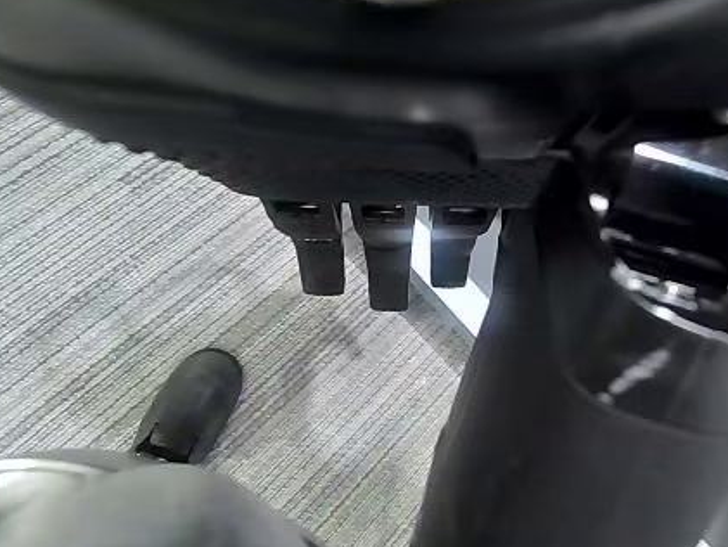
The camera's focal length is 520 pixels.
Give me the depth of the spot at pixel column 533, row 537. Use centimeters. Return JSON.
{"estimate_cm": 7.5}
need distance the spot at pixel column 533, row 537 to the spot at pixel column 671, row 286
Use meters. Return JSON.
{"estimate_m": 0.044}
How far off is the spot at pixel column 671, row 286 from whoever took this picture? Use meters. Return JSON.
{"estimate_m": 0.057}
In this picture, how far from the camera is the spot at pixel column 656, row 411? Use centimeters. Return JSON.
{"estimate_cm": 5.7}
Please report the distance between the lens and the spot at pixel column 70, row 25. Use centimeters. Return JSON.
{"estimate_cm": 5.4}
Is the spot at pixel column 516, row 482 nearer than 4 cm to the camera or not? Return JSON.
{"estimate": false}
